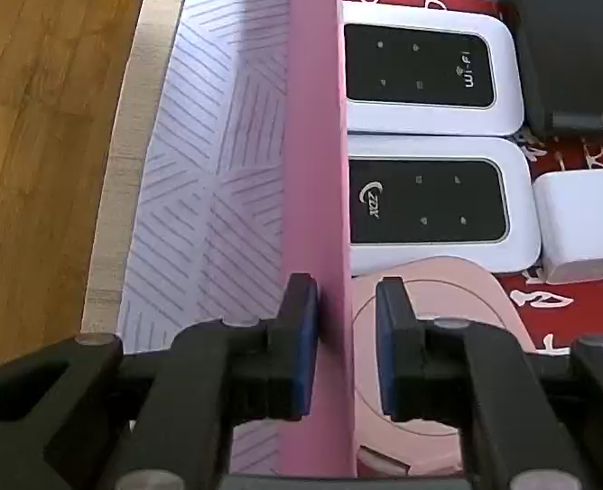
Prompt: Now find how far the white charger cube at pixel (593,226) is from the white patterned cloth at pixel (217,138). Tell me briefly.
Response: 15.8 cm

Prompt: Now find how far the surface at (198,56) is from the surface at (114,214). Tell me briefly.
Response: 8.2 cm

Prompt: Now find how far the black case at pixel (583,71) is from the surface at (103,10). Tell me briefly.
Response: 98.7 cm

